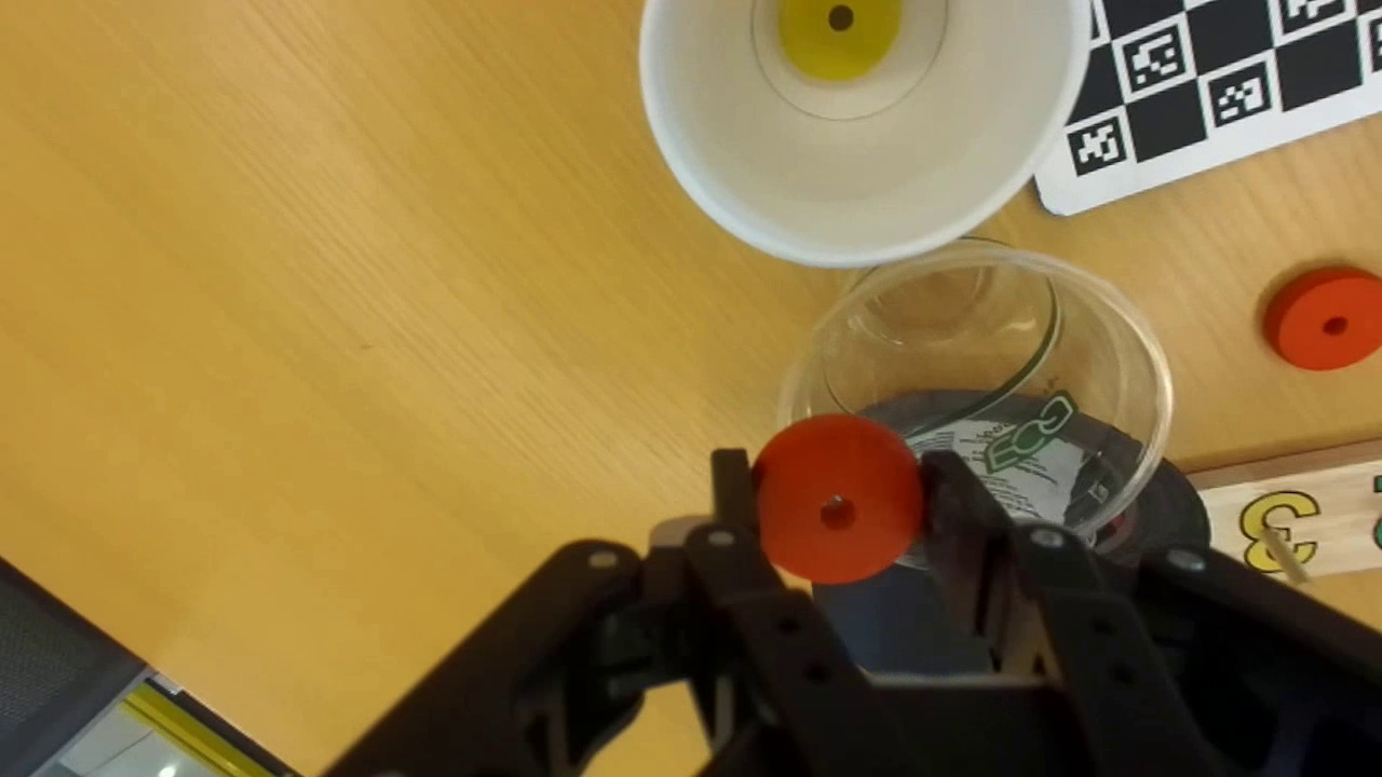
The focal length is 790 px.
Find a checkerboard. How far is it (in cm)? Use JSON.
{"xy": [1221, 77], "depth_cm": 24.0}
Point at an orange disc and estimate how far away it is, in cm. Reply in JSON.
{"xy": [837, 478], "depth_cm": 16.4}
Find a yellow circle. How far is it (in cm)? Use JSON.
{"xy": [837, 33], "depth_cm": 24.7}
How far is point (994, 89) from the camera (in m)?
0.19
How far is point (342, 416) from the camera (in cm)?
37.5
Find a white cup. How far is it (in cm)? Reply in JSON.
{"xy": [847, 168], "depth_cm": 22.7}
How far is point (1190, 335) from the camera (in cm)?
29.1
